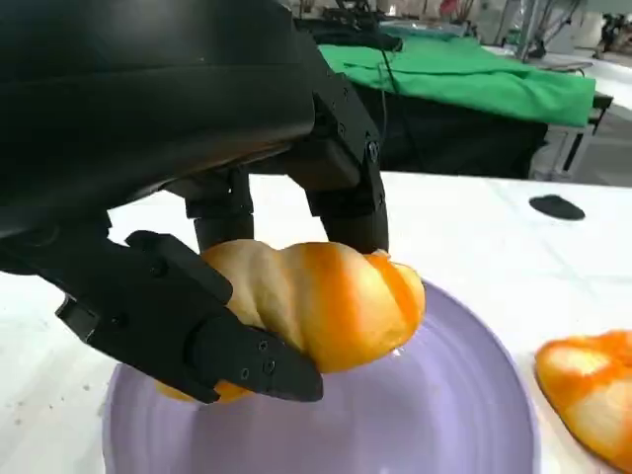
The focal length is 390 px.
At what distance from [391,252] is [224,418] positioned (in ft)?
0.64

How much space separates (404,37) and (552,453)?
102.7 centimetres

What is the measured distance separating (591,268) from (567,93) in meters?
0.39

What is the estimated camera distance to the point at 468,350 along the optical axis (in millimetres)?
217

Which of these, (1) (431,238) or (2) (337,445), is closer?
(2) (337,445)

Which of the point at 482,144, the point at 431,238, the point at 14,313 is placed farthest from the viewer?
the point at 482,144

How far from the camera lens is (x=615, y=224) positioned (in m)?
0.41

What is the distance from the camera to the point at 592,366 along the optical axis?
0.19 metres

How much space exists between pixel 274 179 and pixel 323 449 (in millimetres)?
332

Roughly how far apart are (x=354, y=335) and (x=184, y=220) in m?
0.28

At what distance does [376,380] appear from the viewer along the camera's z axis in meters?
0.21

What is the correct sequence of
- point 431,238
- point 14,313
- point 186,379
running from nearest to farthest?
point 186,379
point 14,313
point 431,238

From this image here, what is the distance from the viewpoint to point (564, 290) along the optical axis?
0.981 ft

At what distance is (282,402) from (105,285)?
0.14m

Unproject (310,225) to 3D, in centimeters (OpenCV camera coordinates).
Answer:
(-1.0, -1.2, 36.8)

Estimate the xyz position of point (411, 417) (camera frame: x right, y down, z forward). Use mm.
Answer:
(45, 90, 195)

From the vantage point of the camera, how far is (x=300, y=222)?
370 mm

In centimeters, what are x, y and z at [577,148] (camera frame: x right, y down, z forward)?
(42.6, -15.0, 64.1)

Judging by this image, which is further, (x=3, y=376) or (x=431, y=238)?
(x=431, y=238)

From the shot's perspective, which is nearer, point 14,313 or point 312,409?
point 312,409

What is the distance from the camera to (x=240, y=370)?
0.10 meters

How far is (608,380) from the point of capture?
0.18m

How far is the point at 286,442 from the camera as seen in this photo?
180 millimetres
